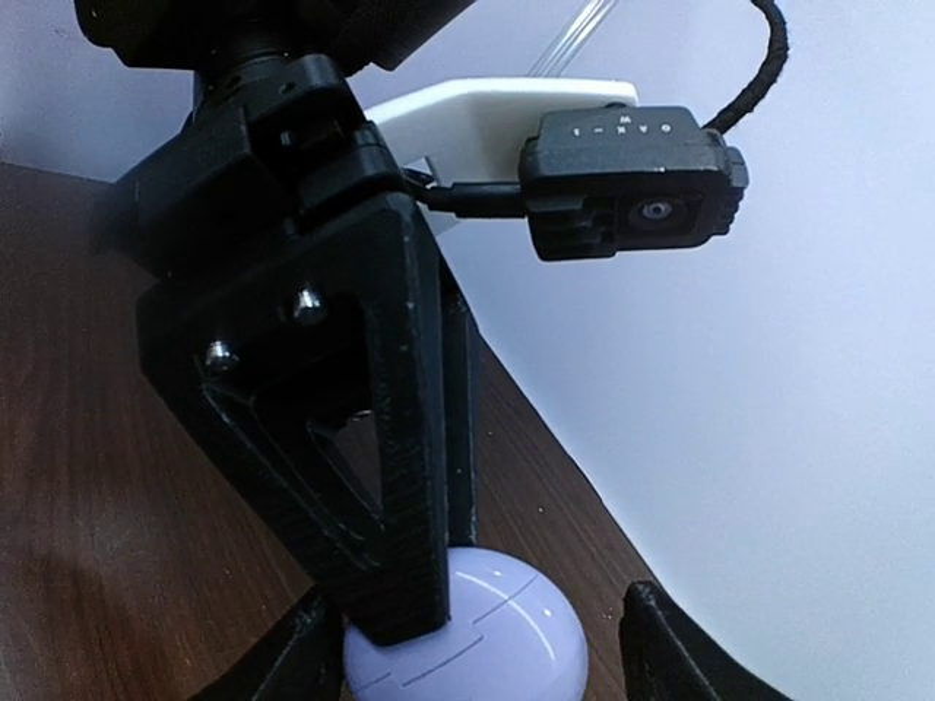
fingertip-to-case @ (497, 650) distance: 0.016 meters
